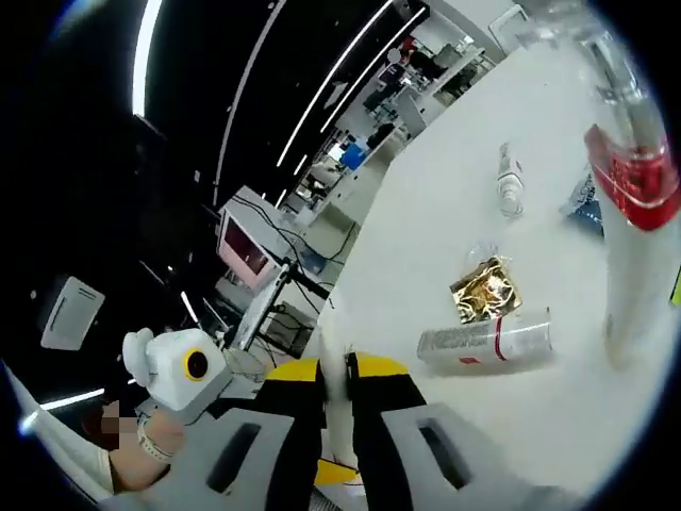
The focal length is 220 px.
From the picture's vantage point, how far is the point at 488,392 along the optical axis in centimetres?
11.7

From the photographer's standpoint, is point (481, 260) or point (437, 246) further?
point (437, 246)

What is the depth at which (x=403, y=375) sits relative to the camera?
83 millimetres

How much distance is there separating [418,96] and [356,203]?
182.1cm

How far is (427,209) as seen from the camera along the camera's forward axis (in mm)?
407

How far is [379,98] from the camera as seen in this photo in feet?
14.068

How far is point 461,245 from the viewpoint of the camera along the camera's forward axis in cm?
25.9

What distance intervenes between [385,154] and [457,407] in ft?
9.349

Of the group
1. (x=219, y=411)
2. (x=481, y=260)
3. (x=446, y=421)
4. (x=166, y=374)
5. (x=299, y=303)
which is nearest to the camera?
(x=446, y=421)

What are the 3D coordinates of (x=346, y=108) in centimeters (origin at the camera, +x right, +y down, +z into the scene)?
(23.2, -371.6, 479.2)

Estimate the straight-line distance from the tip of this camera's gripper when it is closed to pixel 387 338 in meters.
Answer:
0.166

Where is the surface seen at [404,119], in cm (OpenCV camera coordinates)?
(64.3, -129.3, 179.2)

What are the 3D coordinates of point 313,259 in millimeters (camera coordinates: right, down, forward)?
(-423, 59, 4009)

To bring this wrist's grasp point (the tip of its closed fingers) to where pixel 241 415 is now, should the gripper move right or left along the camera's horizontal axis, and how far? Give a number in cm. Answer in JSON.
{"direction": "left", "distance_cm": 4.1}

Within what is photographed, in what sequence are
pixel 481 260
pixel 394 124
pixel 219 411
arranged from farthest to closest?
pixel 394 124 → pixel 481 260 → pixel 219 411

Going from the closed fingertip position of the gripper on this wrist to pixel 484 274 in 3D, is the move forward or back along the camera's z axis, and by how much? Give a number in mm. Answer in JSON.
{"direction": "forward", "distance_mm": 63}

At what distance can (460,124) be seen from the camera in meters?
0.507

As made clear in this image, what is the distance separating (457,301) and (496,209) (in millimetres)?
132

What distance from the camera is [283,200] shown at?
5.388 meters

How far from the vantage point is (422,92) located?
235.1 cm

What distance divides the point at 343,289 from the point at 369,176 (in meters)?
2.235

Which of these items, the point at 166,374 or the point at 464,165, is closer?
the point at 166,374

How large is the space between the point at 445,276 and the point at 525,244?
11.0 centimetres

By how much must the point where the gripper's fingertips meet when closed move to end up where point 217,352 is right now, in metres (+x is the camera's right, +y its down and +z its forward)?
(-0.116, 0.029, 0.036)

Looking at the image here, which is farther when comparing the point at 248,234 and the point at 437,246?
the point at 248,234

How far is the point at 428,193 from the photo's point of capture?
1.459ft

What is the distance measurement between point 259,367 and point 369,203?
222.0cm
